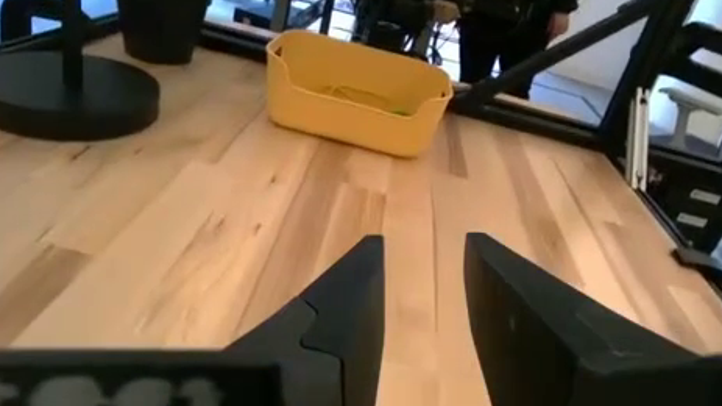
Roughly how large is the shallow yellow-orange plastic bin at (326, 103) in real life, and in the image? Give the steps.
Real span ≈ 18.9 cm
Edge pixels: (268, 71), (442, 116)
Span in the image = √((442 - 268)² + (116 - 71)²) = 180 px
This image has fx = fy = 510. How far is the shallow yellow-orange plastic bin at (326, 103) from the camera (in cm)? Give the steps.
Distance from the camera = focal length · real span / span in the image = 510 · 18.9 / 180 = 53.5 cm
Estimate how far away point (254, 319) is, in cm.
30.4
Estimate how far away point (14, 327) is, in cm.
25.7
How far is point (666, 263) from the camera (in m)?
0.50
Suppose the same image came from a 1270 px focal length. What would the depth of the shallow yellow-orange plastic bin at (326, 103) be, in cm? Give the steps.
Distance from the camera = focal length · real span / span in the image = 1270 · 18.9 / 180 = 133.3 cm
